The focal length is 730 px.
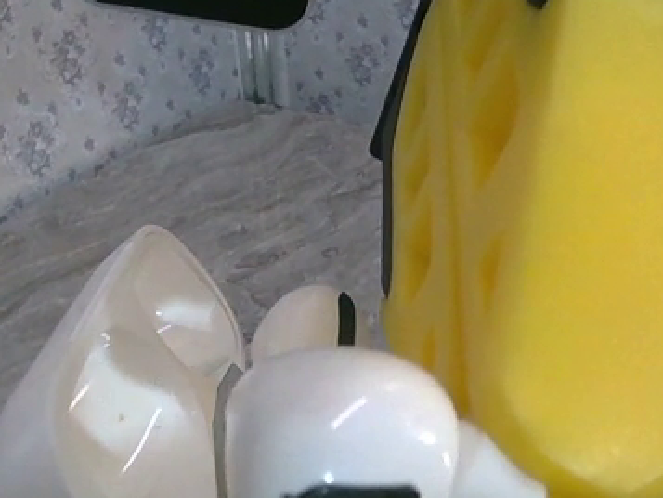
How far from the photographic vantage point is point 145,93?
740 millimetres

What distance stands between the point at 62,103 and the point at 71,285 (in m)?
0.223

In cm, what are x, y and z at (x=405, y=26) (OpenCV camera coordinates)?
(7.7, -23.2, 76.9)

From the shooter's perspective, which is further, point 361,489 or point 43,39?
point 43,39

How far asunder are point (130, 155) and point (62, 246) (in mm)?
174

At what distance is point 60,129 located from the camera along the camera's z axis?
65.2 centimetres

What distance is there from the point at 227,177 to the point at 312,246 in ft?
0.475

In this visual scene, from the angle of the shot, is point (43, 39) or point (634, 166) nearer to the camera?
point (634, 166)

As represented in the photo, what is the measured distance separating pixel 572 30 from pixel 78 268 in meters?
0.506

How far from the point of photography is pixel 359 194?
611 millimetres

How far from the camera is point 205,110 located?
2.615 ft

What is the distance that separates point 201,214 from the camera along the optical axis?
0.584 meters

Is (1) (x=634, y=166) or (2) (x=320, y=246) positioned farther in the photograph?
(2) (x=320, y=246)

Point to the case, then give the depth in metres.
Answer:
(110,495), 0.052 metres

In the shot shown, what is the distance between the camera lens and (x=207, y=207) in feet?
1.957

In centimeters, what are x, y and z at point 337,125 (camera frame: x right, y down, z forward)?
(0.5, -12.5, 74.4)

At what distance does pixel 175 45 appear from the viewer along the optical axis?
764 millimetres

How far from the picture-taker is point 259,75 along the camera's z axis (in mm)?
873
